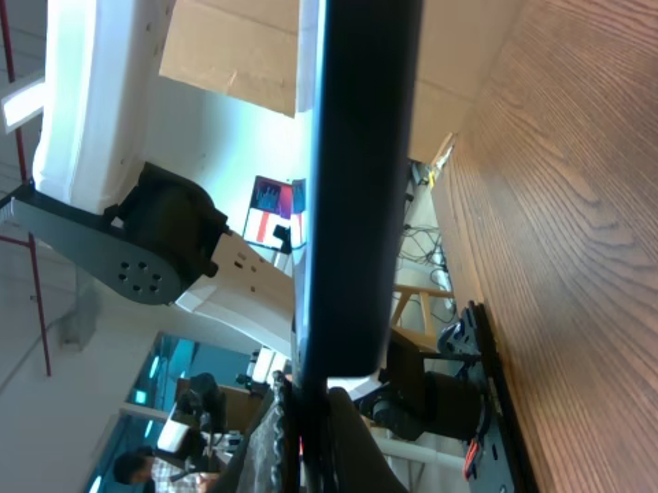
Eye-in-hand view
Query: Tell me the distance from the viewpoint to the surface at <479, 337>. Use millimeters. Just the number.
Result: 522
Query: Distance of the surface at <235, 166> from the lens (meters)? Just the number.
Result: 3.717
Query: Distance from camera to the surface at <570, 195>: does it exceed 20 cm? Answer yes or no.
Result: Yes
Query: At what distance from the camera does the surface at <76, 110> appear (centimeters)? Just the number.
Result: 25.7
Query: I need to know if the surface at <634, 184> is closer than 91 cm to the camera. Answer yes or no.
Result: Yes
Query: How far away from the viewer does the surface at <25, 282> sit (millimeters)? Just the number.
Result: 3901
